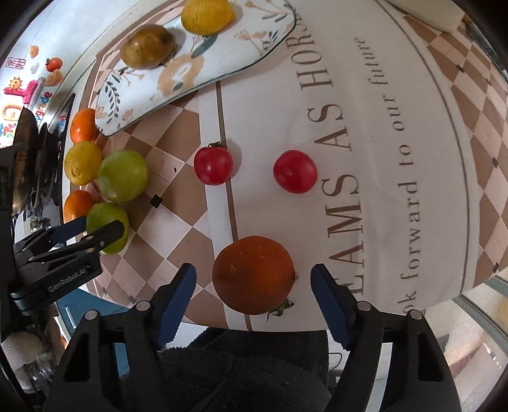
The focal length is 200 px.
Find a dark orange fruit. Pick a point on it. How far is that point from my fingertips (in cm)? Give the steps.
Where the fingertips would meet: at (254, 269), depth ≈ 12.9 cm
Dark orange fruit: at (253, 273), depth ≈ 10.9 cm
Forward = object depth - fingertip depth = 10.9 - 12.9 = -2.0 cm
Right of the fingertips ≈ -0.1 cm
Down from the fingertips ≈ -0.3 cm
Straight-line distance = √(forward² + right² + down²) = √((-2.0)² + (-0.1)² + (-0.3)²) = 2.0 cm
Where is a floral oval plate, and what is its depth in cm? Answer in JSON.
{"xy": [129, 93], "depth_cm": 18.2}
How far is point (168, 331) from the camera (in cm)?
6.7
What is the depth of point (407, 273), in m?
0.119
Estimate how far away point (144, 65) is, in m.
0.148
